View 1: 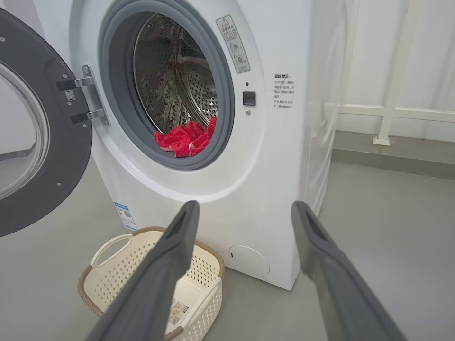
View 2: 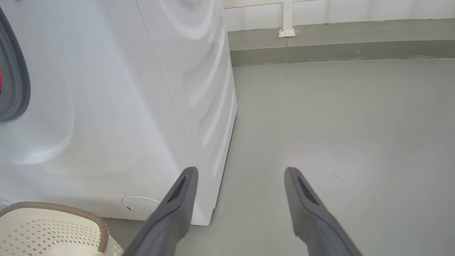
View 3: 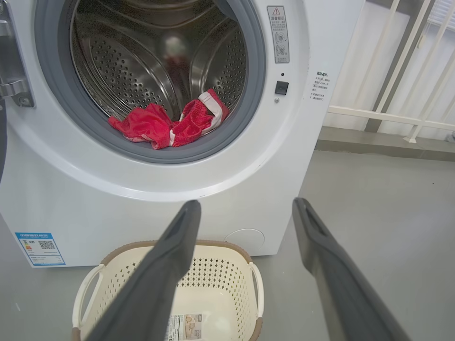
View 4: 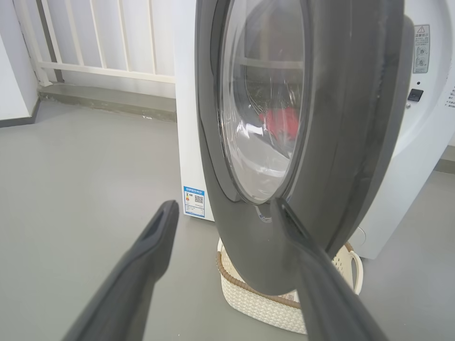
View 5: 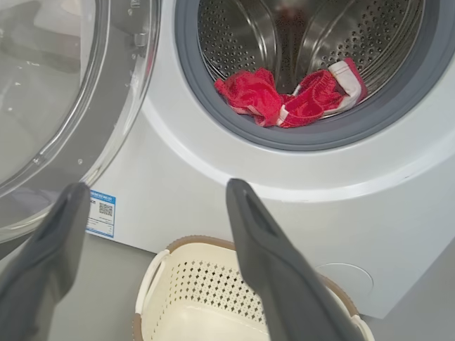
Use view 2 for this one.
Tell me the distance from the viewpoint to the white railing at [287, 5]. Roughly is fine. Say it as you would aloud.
one thousand nineteen millimetres

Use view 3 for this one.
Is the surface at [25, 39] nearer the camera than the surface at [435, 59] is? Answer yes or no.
yes

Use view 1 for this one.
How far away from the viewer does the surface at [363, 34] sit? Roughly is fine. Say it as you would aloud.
one thousand fifty-three millimetres

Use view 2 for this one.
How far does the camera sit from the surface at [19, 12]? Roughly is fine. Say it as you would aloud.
two hundred twenty-three millimetres

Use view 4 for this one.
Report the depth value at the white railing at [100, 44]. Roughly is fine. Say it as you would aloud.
one thousand four hundred fifty-two millimetres

